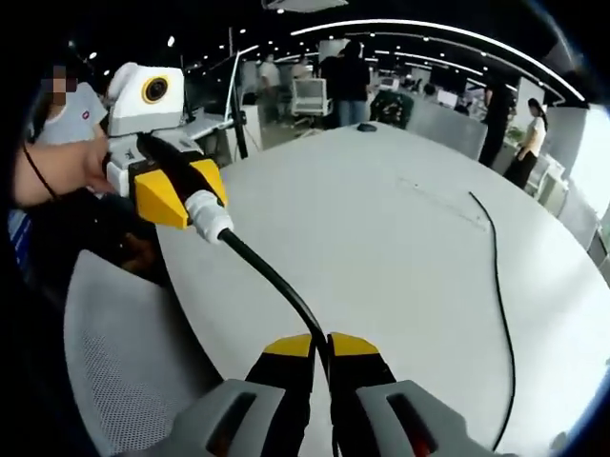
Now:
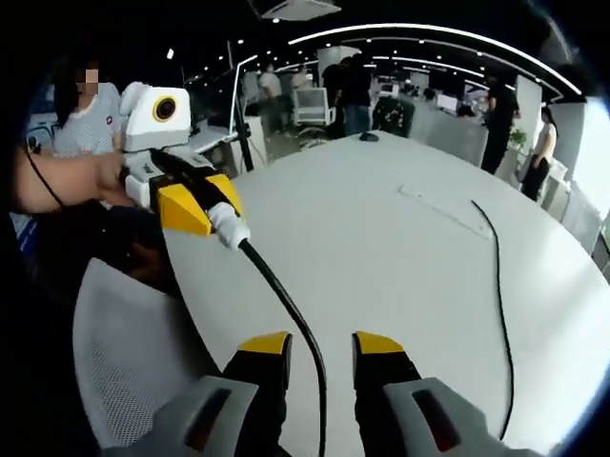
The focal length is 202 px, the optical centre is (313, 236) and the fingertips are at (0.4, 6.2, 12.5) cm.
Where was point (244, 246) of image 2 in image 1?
[226, 238]
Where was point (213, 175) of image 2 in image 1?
[199, 160]
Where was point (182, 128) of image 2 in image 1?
[172, 110]
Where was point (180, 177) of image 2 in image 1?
[162, 163]
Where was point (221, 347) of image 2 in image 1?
[213, 340]
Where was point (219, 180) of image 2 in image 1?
[204, 165]
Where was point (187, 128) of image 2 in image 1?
[178, 111]
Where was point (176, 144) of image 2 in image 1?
[165, 127]
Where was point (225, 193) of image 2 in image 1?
[208, 180]
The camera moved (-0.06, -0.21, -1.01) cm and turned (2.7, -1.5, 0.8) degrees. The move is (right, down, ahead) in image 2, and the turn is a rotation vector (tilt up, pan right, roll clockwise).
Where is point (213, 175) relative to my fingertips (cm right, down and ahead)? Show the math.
In image 1: (199, 160)
Lens distortion: too large to triangulate
Estimated depth ≈ 14.1 cm
Right of the camera ≈ -7.9 cm
Down from the camera ≈ -4.9 cm
From the fingertips = (right, down, depth) − fingertips = (-7.9, -4.9, 14.1) − (0.4, 6.2, 12.5) = (-8.3, -11.1, 1.6) cm
Between the fingers? no
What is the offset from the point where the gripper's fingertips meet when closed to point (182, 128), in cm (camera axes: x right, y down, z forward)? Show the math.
In image 1: (172, 110)
Lens distortion: too large to triangulate
Estimated depth ≈ 14.2 cm
Right of the camera ≈ -12.6 cm
Down from the camera ≈ -10.4 cm
From the fingertips = (right, down, depth) − fingertips = (-12.6, -10.4, 14.2) − (0.4, 6.2, 12.5) = (-13.0, -16.6, 1.7) cm
Between the fingers? no
